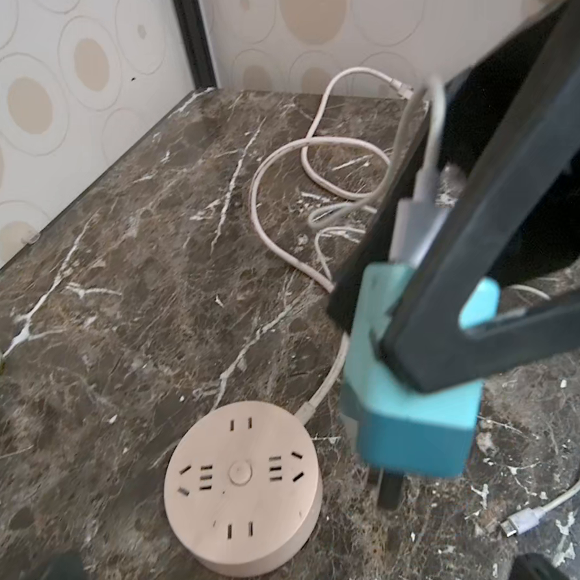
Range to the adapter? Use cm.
10 centimetres.
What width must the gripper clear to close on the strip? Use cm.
10 centimetres.
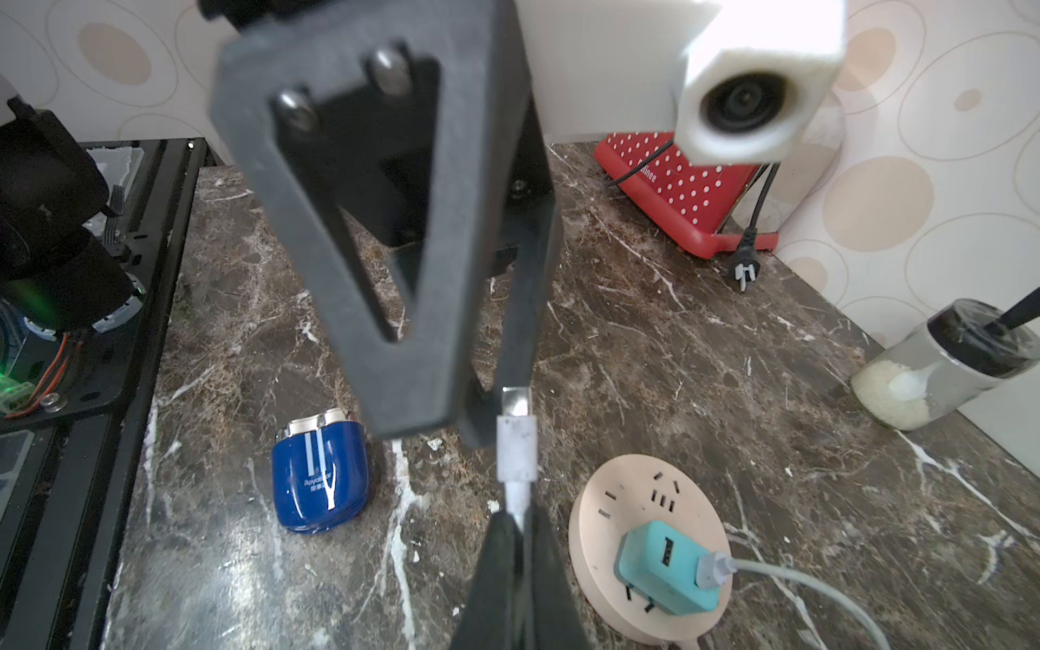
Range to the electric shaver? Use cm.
23 centimetres.
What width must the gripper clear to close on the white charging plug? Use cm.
1 centimetre.
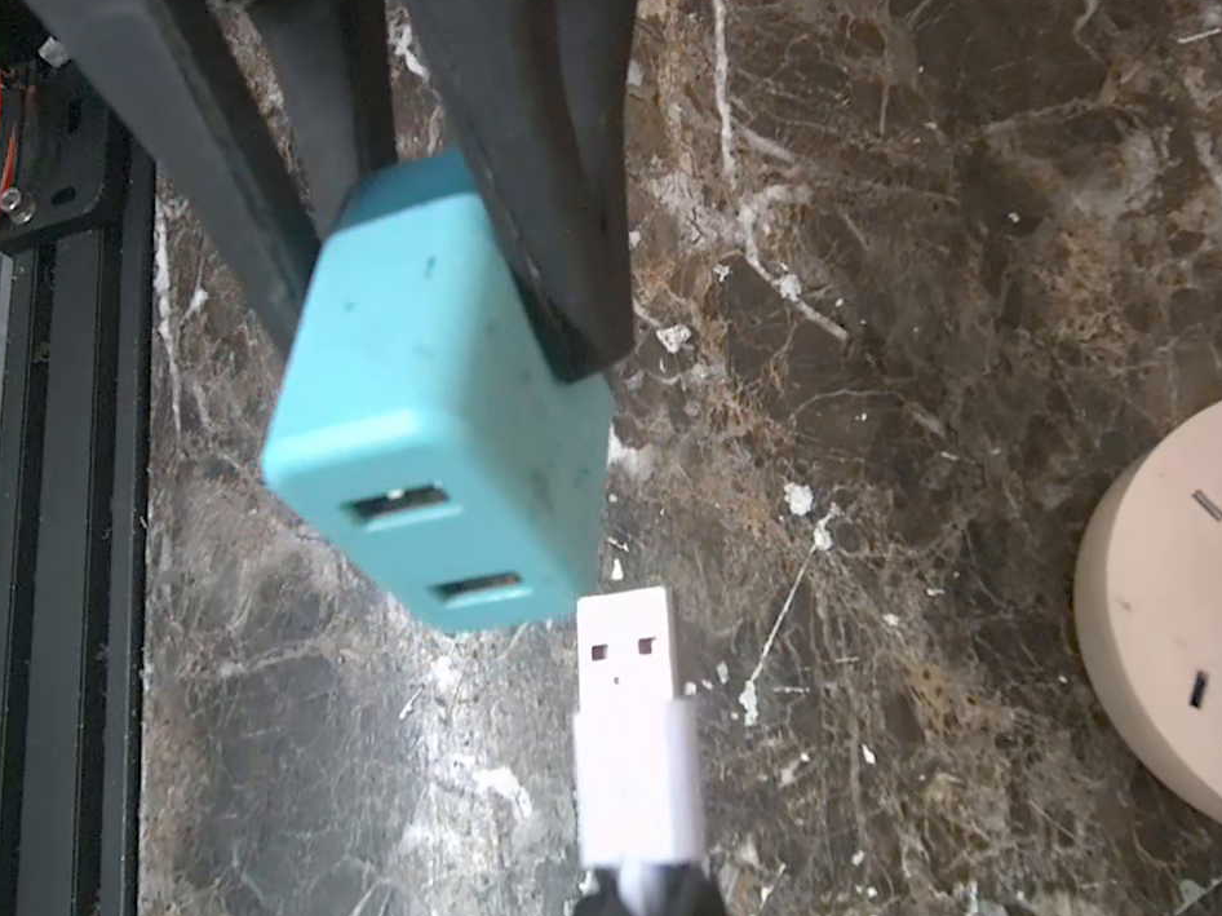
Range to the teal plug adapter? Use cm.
9 centimetres.
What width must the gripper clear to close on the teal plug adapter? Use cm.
3 centimetres.
